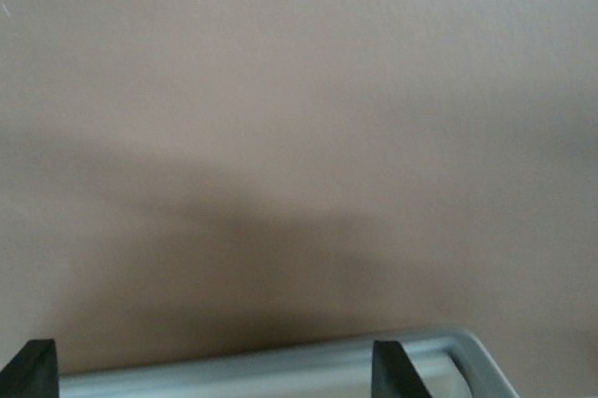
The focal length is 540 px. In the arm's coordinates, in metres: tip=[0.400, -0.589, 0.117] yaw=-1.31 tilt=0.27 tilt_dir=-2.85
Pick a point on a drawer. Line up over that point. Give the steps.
Drawer: pixel (258, 378)
Where the gripper would land: (225, 206)
Error right in the image ≈ 0.014 m
Error up in the image ≈ -0.101 m
Image right, in the arm's axes = (cos(yaw), sin(yaw)) = (cos(-1.31), sin(-1.31)) = (0.258, -0.966)
Image up, in the arm's axes = (-sin(yaw), cos(yaw)) = (0.966, 0.258)
Move = error right × image right + error up × image up = 0.014 × (0.258, -0.966) + (-0.101) × (0.966, 0.258) = (-0.094, -0.040) m
Goal = tip + move = (0.400, -0.589) + (-0.094, -0.040) = (0.306, -0.629) m
Length of the move = √((-0.094)² + (-0.040)²) = 0.102 m
Lined up already (within 0.02 m)? 0.102 ≥ 0.02, so no
